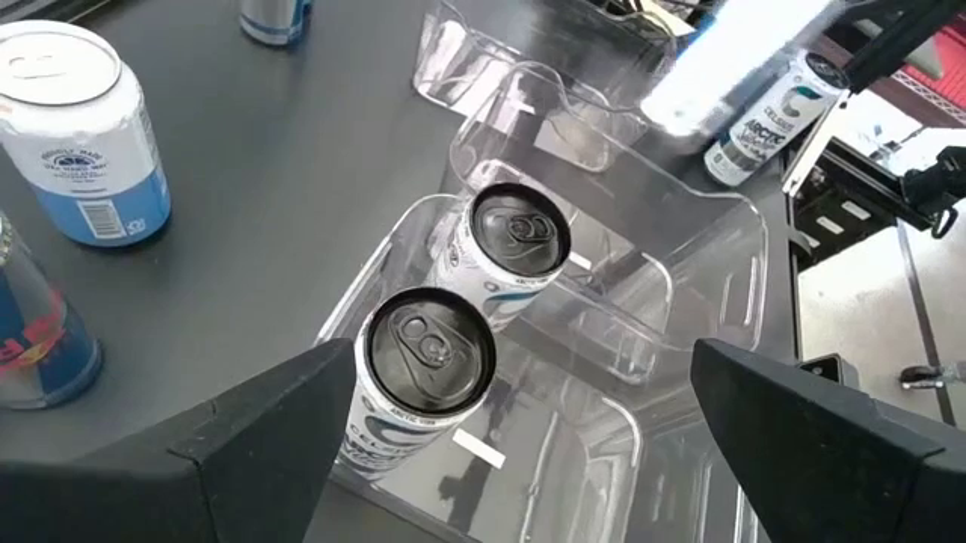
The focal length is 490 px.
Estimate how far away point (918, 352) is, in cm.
207.1
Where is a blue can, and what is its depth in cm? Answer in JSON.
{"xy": [49, 346], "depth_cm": 23.1}
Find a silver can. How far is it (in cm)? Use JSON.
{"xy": [809, 88], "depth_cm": 49.1}
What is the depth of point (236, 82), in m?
0.420
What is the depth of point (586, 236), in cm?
48.1
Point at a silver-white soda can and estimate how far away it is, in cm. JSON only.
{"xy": [501, 261], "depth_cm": 22.5}
